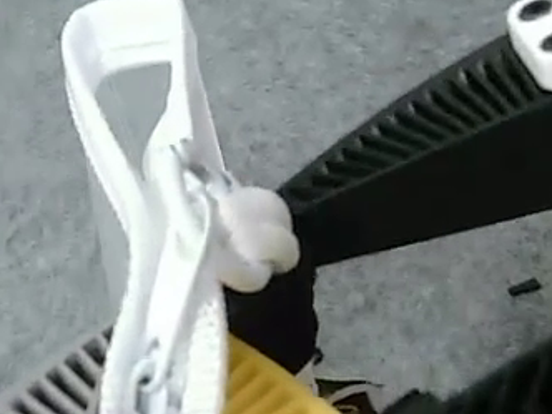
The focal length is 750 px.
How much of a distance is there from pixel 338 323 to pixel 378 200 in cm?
22.1

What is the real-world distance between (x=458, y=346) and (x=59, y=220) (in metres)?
0.21

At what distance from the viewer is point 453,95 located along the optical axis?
5.43 inches

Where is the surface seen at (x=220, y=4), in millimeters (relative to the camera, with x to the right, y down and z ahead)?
(-37, -133, 497)

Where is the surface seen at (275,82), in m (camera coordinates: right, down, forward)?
(-0.001, -0.073, 0.446)

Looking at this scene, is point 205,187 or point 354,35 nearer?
point 205,187

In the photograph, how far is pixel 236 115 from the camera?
1.417 feet

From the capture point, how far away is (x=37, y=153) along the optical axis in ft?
1.40

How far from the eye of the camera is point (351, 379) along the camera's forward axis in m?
0.33

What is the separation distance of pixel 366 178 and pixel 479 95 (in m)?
0.02

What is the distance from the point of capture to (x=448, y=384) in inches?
12.79

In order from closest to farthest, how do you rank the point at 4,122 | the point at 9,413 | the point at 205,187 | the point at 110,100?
the point at 9,413, the point at 205,187, the point at 110,100, the point at 4,122

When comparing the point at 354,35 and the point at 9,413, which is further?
the point at 354,35

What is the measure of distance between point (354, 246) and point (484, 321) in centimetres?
22.6

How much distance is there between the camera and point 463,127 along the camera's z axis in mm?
132

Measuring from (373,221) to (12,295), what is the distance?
0.28 meters

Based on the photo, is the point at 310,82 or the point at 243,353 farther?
the point at 310,82

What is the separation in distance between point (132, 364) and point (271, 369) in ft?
0.07

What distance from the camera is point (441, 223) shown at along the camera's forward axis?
13.2 centimetres

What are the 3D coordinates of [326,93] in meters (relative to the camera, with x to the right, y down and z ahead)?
(0.028, -0.064, 0.436)

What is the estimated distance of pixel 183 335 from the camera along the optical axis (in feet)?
0.35

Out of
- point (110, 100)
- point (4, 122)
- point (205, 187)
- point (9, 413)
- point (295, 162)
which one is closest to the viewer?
point (9, 413)

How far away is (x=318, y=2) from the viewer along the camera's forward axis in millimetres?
486
